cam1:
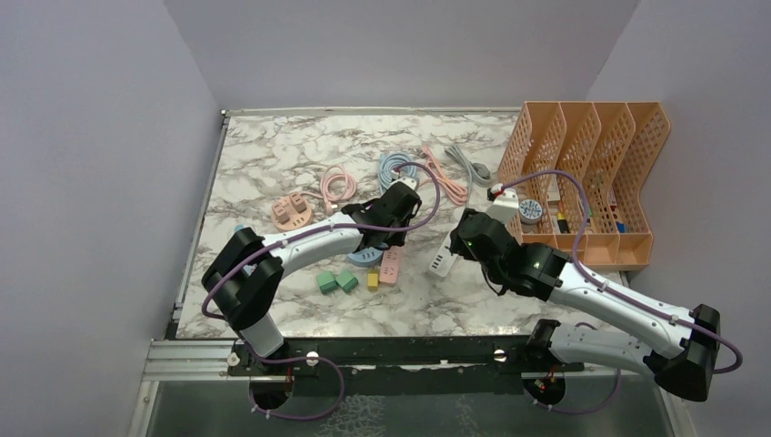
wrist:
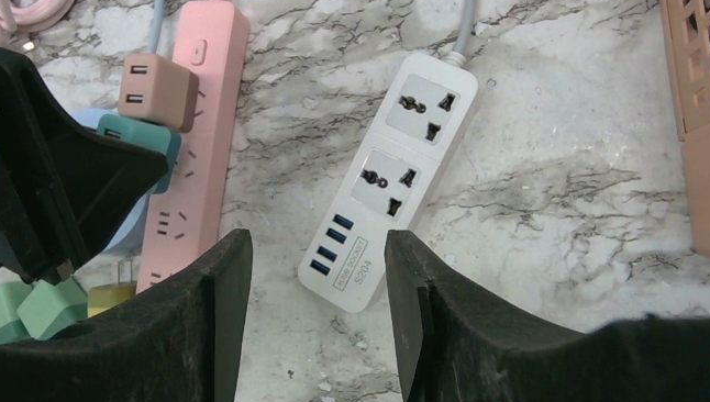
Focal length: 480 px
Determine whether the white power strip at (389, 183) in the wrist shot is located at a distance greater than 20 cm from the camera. yep
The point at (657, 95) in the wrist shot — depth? 27.7 cm
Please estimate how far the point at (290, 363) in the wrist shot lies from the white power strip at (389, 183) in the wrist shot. 14.2 cm
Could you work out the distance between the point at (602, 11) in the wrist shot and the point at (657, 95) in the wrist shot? 6.0 cm
